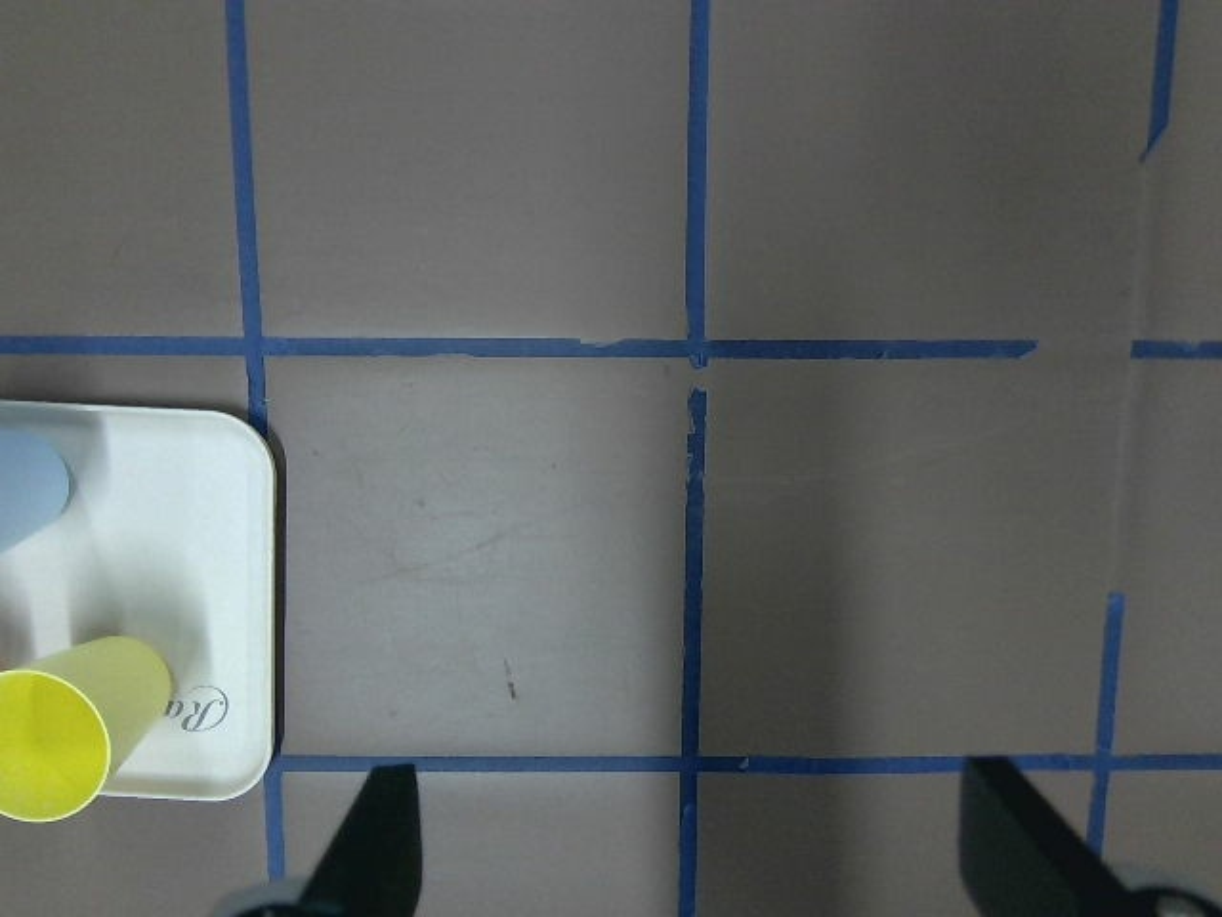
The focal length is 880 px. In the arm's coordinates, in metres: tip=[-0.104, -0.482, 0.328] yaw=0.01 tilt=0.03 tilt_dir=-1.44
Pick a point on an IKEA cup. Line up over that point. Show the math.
IKEA cup: at (48, 753)
Spot straight below the gripper: (637, 486)
Offset right in the picture ≈ -0.305 m
Offset up in the picture ≈ -0.128 m
Picture right, in the arm's axes = (cos(yaw), sin(yaw)) = (cos(0.01), sin(0.01)) = (1.000, 0.010)
Picture up, in the arm's axes = (-sin(yaw), cos(yaw)) = (-0.010, 1.000)
Move = offset right × picture right + offset up × picture up = -0.305 × (1.000, 0.010) + (-0.128) × (-0.010, 1.000) = (-0.304, -0.131) m
Goal = tip + move = (-0.104, -0.482) + (-0.304, -0.131) = (-0.408, -0.613) m
Distance to move = √((-0.304)² + (-0.131)²) = 0.331 m
Lined up before moving (within 0.02 m)? 0.331 ≥ 0.02, so no
